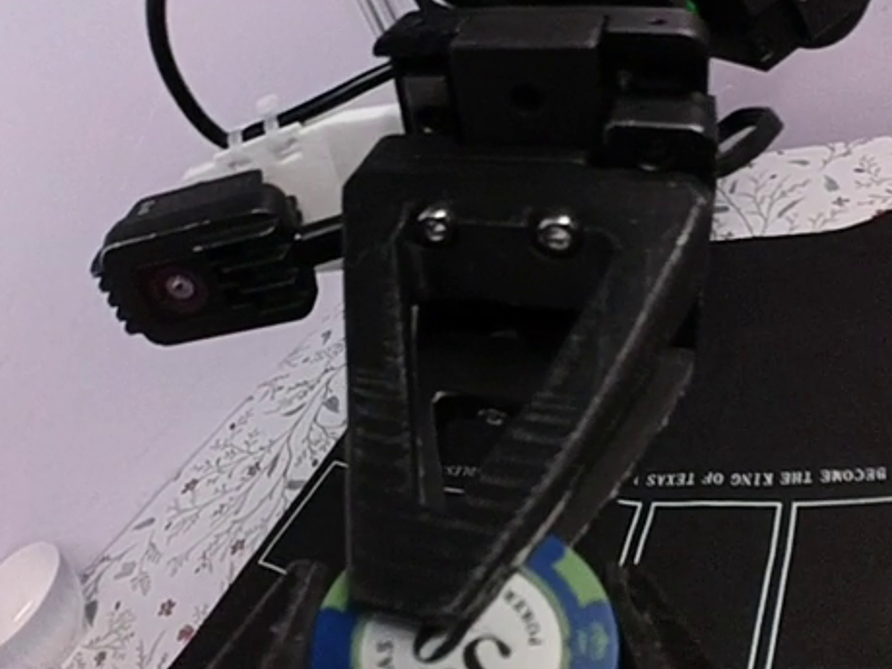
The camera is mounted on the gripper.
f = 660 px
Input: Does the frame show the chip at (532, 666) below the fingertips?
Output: yes
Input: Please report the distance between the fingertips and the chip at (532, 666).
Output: 2.7 cm
